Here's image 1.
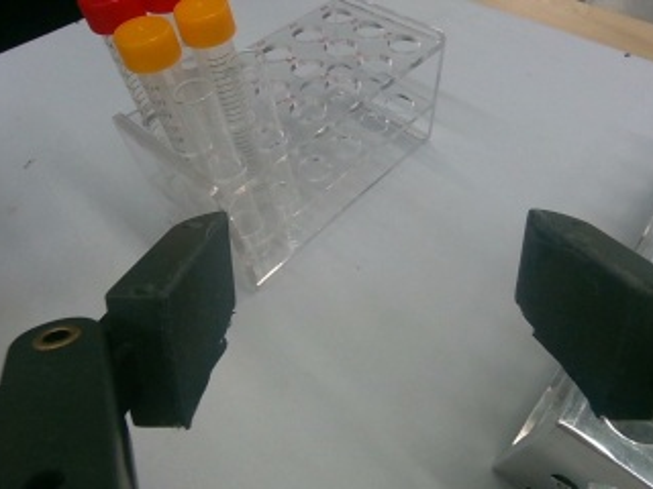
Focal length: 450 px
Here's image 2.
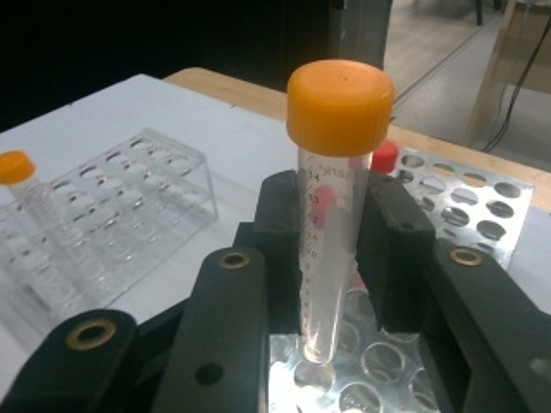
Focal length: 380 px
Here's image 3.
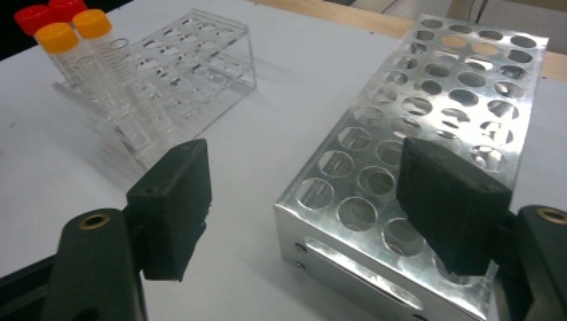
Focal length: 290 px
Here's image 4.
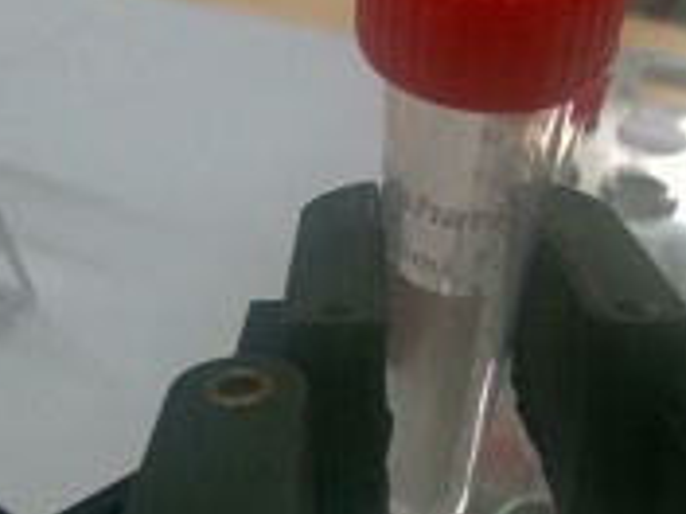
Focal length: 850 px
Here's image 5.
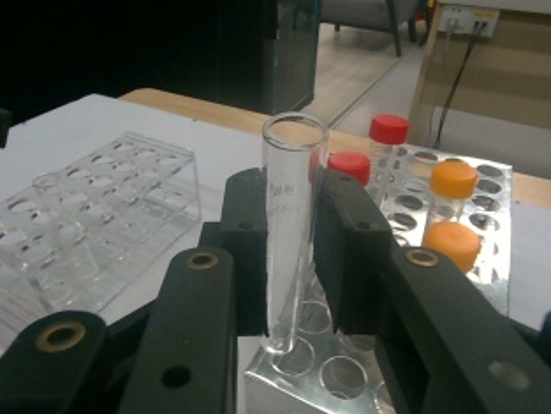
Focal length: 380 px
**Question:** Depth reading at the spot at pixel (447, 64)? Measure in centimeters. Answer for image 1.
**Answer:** 33.9

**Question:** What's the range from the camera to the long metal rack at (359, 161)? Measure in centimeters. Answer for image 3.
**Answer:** 16.6

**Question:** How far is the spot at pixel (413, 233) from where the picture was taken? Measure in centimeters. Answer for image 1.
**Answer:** 24.7

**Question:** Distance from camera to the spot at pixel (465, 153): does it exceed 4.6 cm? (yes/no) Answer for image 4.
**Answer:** yes

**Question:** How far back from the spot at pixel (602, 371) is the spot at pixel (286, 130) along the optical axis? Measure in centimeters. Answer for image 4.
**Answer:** 26.1

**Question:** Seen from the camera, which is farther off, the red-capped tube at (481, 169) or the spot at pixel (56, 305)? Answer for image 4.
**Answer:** spot at pixel (56, 305)

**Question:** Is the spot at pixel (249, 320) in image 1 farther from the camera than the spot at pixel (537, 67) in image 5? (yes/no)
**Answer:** no

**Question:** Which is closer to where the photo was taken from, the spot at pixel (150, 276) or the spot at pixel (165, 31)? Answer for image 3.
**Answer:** spot at pixel (150, 276)

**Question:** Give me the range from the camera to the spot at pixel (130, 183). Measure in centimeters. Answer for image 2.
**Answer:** 29.6

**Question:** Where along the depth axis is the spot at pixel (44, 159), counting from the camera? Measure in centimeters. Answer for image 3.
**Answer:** 27.8

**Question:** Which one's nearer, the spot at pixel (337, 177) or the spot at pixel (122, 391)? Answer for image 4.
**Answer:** spot at pixel (122, 391)

